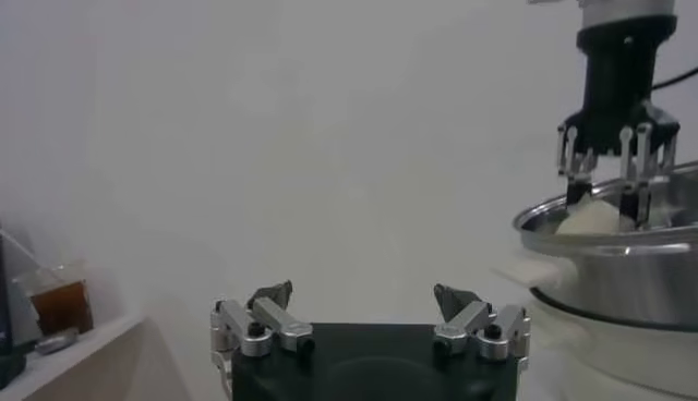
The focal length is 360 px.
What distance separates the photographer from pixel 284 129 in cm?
64.5

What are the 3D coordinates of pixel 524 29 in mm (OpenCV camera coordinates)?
(314, -311, 644)

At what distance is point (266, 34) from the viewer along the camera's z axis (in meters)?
0.63

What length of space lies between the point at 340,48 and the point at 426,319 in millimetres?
524

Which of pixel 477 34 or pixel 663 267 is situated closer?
pixel 663 267

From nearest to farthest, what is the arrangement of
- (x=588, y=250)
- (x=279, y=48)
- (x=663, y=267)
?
1. (x=663, y=267)
2. (x=588, y=250)
3. (x=279, y=48)

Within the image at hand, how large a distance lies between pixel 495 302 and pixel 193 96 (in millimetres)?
676

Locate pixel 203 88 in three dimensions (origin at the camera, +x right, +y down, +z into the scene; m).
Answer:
(-0.261, -0.201, 0.633)

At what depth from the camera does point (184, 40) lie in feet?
2.05

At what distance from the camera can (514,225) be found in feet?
1.37

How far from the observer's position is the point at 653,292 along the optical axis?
0.857 ft

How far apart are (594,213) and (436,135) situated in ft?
1.13

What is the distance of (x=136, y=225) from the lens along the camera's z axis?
65.2 cm

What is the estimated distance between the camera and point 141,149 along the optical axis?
0.64m

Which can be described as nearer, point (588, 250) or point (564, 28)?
point (588, 250)

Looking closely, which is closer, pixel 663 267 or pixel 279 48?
pixel 663 267

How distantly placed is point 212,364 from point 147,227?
0.942 feet

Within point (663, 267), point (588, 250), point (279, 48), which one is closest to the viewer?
point (663, 267)

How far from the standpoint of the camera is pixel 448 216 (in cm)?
66.7

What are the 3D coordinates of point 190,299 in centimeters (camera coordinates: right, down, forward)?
(-30.0, 18.2, 66.8)

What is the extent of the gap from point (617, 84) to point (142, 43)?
69.8cm

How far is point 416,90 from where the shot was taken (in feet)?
2.12

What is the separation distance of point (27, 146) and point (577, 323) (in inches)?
33.95
